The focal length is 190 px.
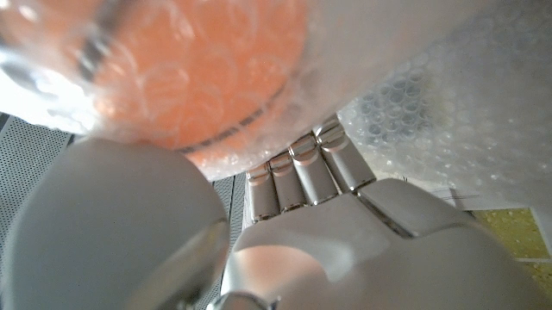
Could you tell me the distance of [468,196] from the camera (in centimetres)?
36.0
